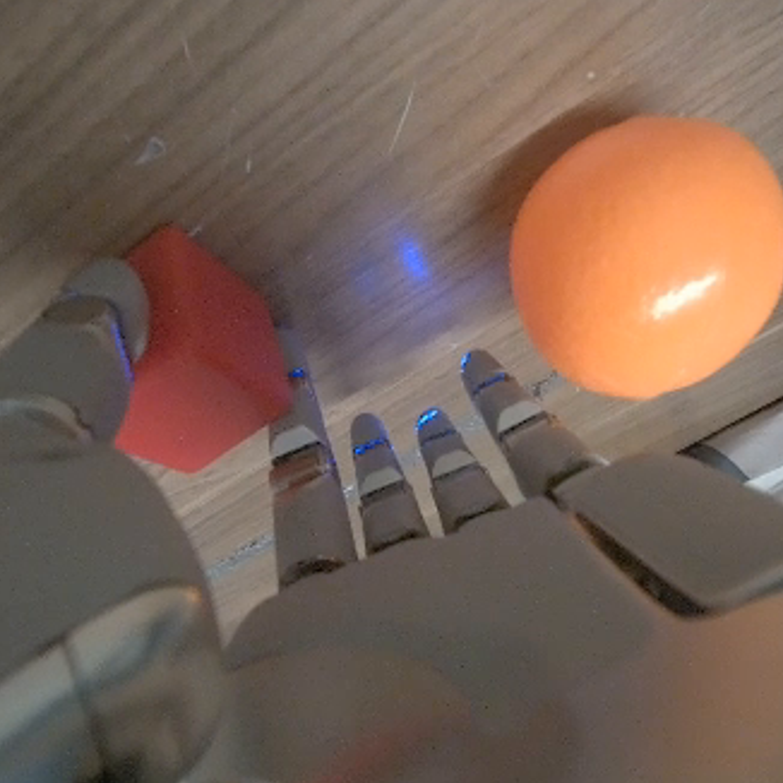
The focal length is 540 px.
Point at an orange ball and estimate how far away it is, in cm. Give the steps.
Pixel: (649, 253)
Edge pixels: (592, 134), (711, 372)
Size in the image = √((711 − 592)² + (372 − 134)²) = 266 px
True size ≈ 6.7 cm
Distance from the camera = focal length × true size / size in the image = 540 × 6.7 / 266 = 13.6 cm
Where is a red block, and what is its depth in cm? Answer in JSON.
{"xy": [198, 349], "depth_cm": 12.0}
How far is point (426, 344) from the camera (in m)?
0.221
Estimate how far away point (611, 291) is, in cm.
13.3
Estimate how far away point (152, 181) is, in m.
0.129
